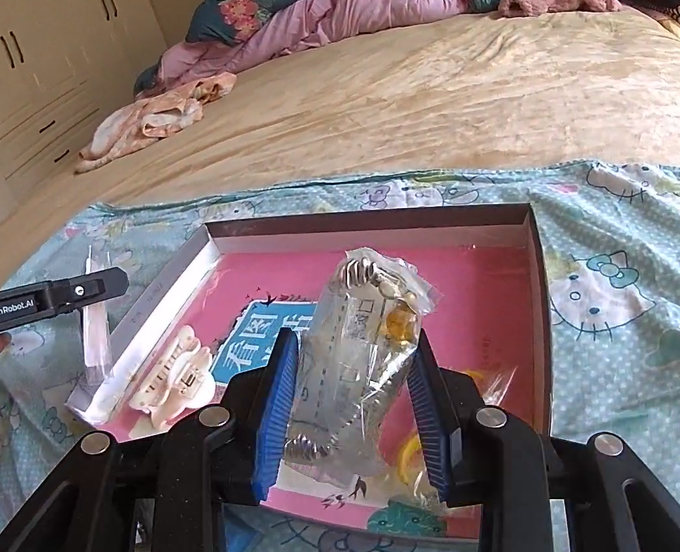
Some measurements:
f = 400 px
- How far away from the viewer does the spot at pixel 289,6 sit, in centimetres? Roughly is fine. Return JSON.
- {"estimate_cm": 119}
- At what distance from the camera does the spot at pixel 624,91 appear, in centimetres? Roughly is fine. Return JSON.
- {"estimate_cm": 44}
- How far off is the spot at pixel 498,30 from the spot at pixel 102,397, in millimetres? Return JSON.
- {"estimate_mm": 1133}
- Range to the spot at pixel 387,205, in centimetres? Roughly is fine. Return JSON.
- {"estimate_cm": 38}
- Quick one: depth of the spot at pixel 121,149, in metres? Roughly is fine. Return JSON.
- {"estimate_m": 0.93}
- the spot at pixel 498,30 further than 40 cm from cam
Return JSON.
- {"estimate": true}
